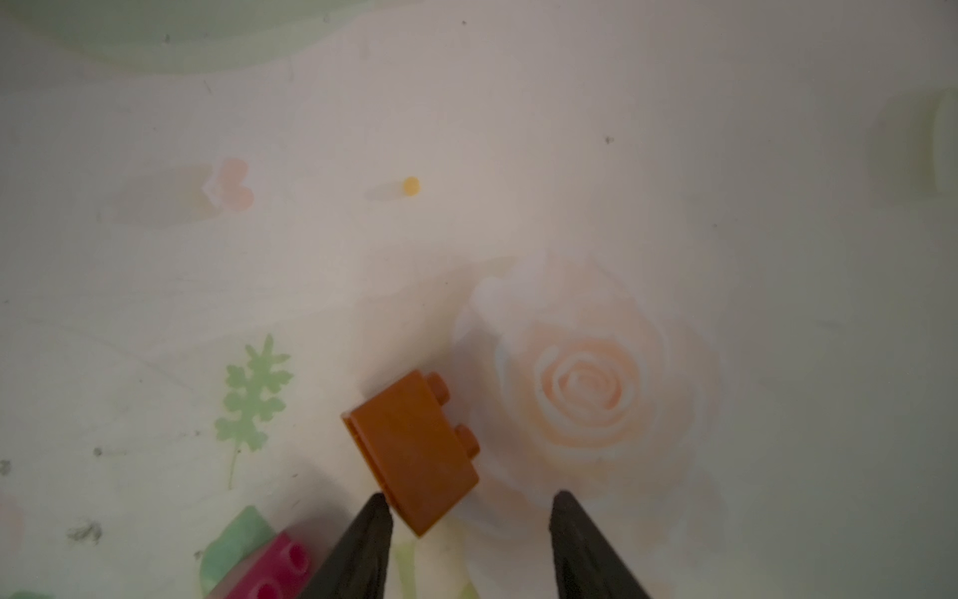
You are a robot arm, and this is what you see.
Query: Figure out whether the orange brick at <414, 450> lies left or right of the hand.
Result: left
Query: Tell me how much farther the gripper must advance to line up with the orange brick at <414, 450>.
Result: around 0.9 centimeters
